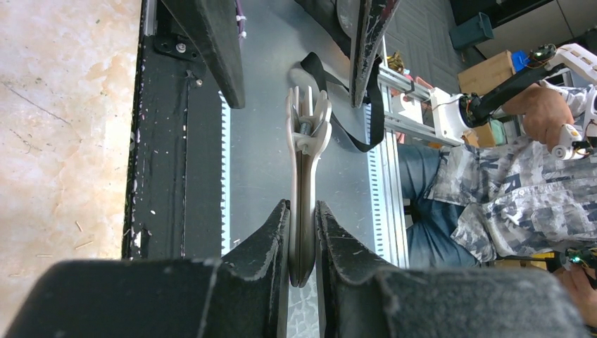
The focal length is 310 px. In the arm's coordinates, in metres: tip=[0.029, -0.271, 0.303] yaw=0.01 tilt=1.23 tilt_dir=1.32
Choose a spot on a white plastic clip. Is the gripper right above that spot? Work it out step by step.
White plastic clip: at (308, 124)
Spot straight below the gripper: (160, 235)
Gap right in the image ≈ 0.001 m
Gap up in the image ≈ 0.044 m
Image right, in the arm's axes = (cos(yaw), sin(yaw)) = (cos(0.01), sin(0.01)) = (1.000, 0.010)
Image up, in the arm's axes = (-sin(yaw), cos(yaw)) = (-0.010, 1.000)
Move = gap right × image right + gap up × image up = 0.001 × (1.000, 0.010) + 0.044 × (-0.010, 1.000) = (0.001, 0.044) m
Goal = tip + move = (0.029, -0.271) + (0.001, 0.044) = (0.030, -0.227) m
Length of the move = √(0.001² + 0.044²) = 0.044 m
Lined up (within 0.02 m)? 0.044 ≥ 0.02, so no
